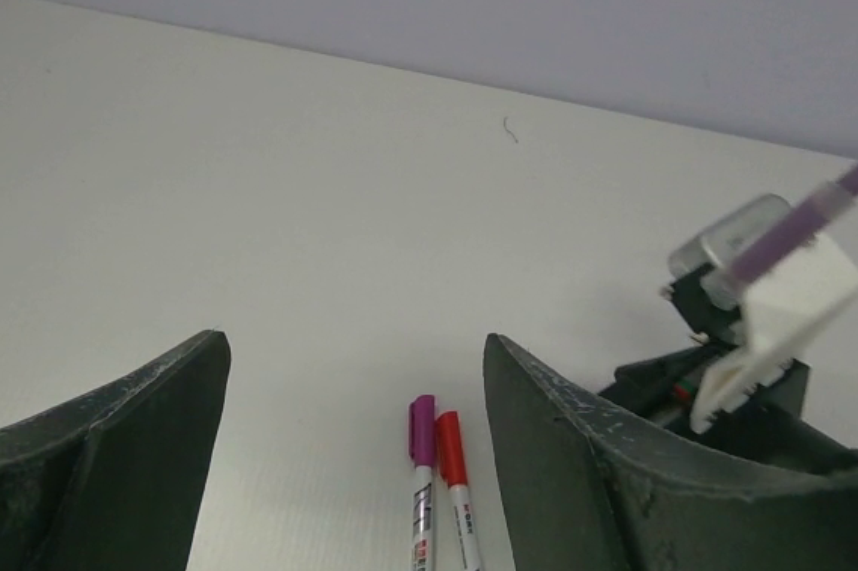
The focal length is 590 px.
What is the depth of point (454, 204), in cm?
44.9
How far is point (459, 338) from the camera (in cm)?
37.7
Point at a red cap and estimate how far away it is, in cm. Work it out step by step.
Position in the image: (448, 424)
Opposite edges: (444, 413), (455, 483)
Size in pixels = sqrt((455 - 444)**2 + (483 - 413)**2) = 71 px
Physical size ~ 3.8 cm
Distance from the camera = focal length * physical size / size in pixels = 590 * 3.8 / 71 = 31.6 cm
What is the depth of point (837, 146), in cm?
53.6
